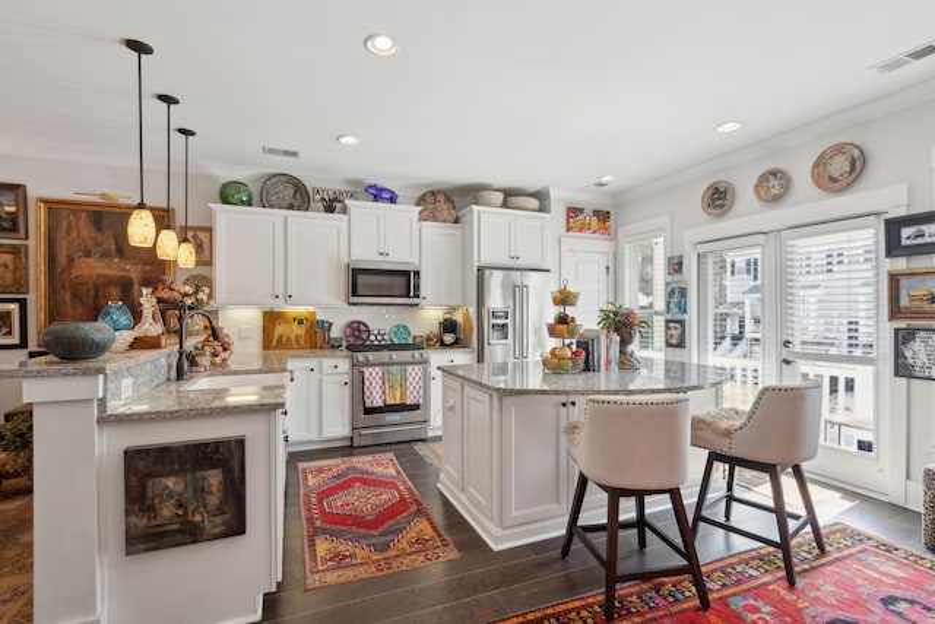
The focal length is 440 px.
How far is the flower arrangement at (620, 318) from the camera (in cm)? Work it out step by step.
Opposite edges: (598, 314), (649, 326)
Actual span ~ 36.5 cm
Apparent span = sqrt((649 - 598)**2 + (326 - 314)**2) = 52 px
Depth = focal length * actual span / apparent span = 440 * 36.5 / 52 = 308.8 cm
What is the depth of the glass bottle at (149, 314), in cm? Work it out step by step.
Opposite edges: (149, 287), (148, 335)
Actual span ~ 27.1 cm
Apparent span = sqrt((149 - 148)**2 + (335 - 287)**2) = 48 px
Depth = focal length * actual span / apparent span = 440 * 27.1 / 48 = 248.4 cm
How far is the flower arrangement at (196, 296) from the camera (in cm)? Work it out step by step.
Opposite edges: (179, 293), (211, 293)
Actual span ~ 23.5 cm
Apparent span = 211 - 179 = 32 px
Depth = focal length * actual span / apparent span = 440 * 23.5 / 32 = 323.1 cm
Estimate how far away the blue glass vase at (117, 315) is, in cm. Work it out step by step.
Opposite edges: (97, 317), (133, 317)
Actual span ~ 18.5 cm
Apparent span = 133 - 97 = 36 px
Depth = focal length * actual span / apparent span = 440 * 18.5 / 36 = 226.1 cm
